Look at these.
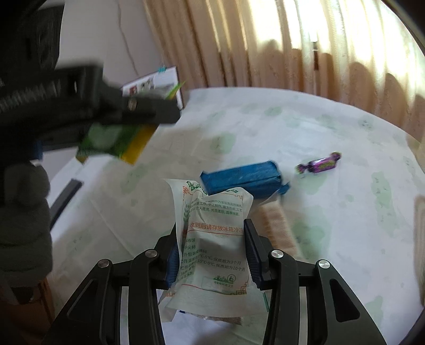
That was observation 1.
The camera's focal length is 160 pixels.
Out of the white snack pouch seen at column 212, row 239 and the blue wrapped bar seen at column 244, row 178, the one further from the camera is the blue wrapped bar.
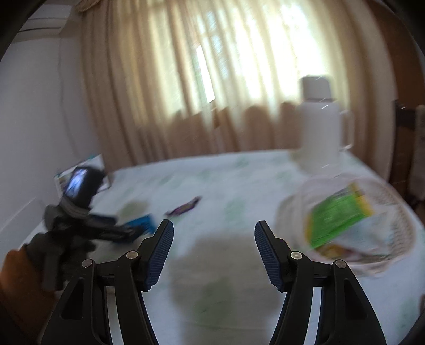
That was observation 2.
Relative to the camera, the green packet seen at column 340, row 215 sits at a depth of 134 millimeters.
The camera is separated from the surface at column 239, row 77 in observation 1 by 785 millimeters.
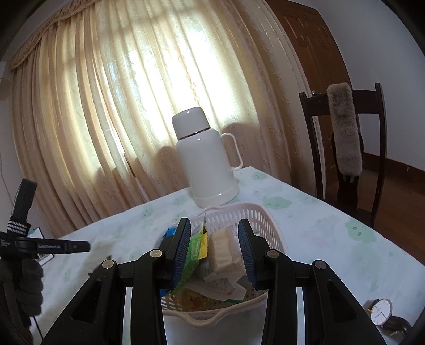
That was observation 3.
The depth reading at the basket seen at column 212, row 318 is 91 millimeters.
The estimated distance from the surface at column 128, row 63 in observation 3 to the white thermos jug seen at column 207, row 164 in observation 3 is 907 millimeters.
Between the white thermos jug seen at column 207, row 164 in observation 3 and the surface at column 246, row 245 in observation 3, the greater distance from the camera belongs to the white thermos jug seen at column 207, row 164 in observation 3.
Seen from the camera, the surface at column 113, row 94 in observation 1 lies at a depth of 57 millimeters.
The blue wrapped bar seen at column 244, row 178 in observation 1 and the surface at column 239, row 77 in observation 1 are 842 millimeters apart.
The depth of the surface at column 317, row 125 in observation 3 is 1008 millimeters.
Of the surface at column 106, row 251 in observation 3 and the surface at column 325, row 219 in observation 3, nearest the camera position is the surface at column 325, row 219 in observation 3.
